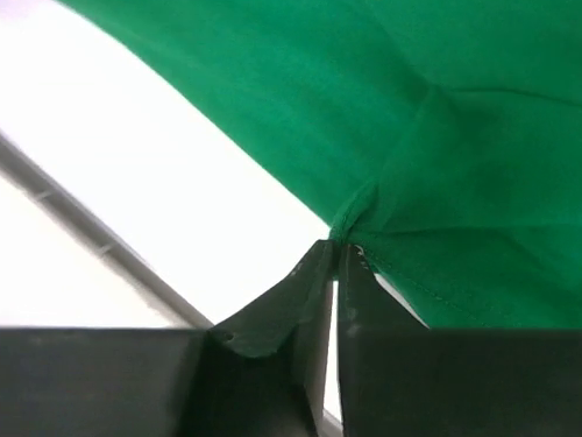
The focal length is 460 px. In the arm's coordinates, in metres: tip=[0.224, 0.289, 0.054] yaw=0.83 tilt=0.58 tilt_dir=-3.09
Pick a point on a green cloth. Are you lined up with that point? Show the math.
Green cloth: pixel (490, 94)
Where the gripper would land: (364, 223)
Offset right in the image ≈ 0.037 m
Offset up in the image ≈ 0.049 m
Image right, in the arm's axes = (cos(yaw), sin(yaw)) = (cos(0.83), sin(0.83)) = (0.675, 0.738)
Image up, in the arm's axes = (-sin(yaw), cos(yaw)) = (-0.738, 0.675)
Move = offset right × image right + offset up × image up = 0.037 × (0.675, 0.738) + 0.049 × (-0.738, 0.675) = (-0.011, 0.060) m
New position = tip + move = (0.224, 0.289) + (-0.011, 0.060) = (0.213, 0.349) m
Distance to move = √((-0.011)² + 0.060²) = 0.061 m
Lined up (within 0.02 m)? 0.061 ≥ 0.02, so no
